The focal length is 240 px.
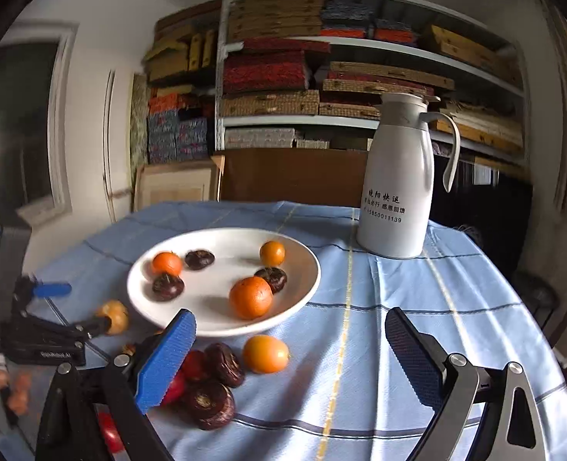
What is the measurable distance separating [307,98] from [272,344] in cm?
117.8

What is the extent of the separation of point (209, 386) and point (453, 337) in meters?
0.263

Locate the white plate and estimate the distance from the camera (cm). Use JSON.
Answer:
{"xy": [143, 290], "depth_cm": 26.1}

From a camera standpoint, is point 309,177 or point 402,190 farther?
point 309,177

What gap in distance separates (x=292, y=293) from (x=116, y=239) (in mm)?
427

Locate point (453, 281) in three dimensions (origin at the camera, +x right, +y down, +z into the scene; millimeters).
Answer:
(275, 79, 305)

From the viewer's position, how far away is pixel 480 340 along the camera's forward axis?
18.6 centimetres

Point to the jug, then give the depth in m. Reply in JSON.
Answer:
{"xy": [398, 197], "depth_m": 0.360}

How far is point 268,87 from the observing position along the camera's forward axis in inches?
40.58

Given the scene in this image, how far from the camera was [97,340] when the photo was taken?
19.3 centimetres

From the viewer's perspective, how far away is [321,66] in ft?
3.734

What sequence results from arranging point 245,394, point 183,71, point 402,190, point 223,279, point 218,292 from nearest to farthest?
point 245,394, point 218,292, point 223,279, point 402,190, point 183,71

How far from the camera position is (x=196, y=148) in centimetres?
135.9

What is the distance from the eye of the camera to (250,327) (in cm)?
19.5

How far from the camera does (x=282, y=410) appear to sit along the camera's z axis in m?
0.149

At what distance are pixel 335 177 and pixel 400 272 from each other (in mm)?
887

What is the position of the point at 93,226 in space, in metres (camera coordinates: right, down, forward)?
(-1.152, -0.047, 1.093)

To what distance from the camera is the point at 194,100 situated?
58.00 inches

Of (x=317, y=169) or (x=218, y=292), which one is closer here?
(x=218, y=292)
